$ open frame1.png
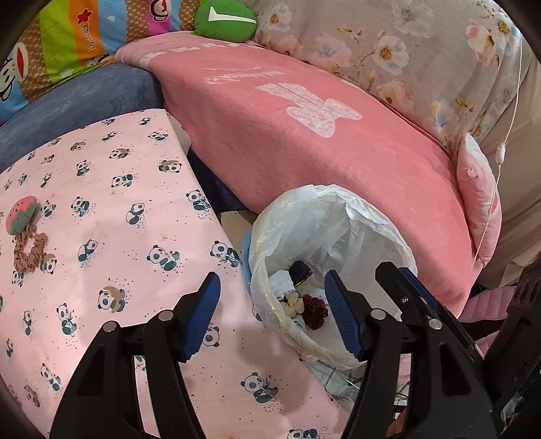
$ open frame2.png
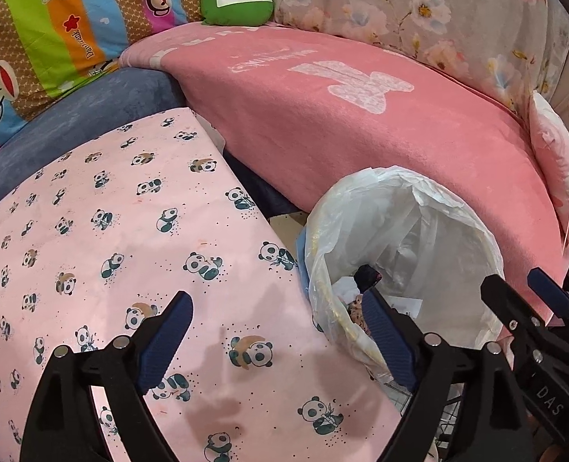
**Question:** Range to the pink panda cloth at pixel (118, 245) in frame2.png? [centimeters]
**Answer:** 21.7 cm.

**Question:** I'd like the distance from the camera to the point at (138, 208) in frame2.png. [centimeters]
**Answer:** 24.6 cm.

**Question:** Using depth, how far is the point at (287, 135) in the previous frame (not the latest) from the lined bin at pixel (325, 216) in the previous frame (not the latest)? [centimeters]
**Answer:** 16.0 cm.

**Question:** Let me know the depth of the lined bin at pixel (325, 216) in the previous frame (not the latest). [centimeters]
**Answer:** 35.1 cm.

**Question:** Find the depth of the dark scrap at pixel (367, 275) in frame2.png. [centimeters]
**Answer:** 41.6 cm.

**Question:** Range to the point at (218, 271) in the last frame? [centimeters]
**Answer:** 21.3 cm.

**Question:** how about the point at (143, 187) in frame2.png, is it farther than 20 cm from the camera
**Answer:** Yep.

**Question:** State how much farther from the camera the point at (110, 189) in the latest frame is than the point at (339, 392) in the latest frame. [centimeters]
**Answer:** 10.1 cm.

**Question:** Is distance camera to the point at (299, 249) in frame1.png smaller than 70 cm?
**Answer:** Yep.

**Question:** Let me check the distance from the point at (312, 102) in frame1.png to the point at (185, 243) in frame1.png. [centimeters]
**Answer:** 44.0 cm.

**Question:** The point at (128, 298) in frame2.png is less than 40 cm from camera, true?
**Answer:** Yep.

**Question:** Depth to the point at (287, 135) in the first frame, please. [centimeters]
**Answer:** 35.7 cm.

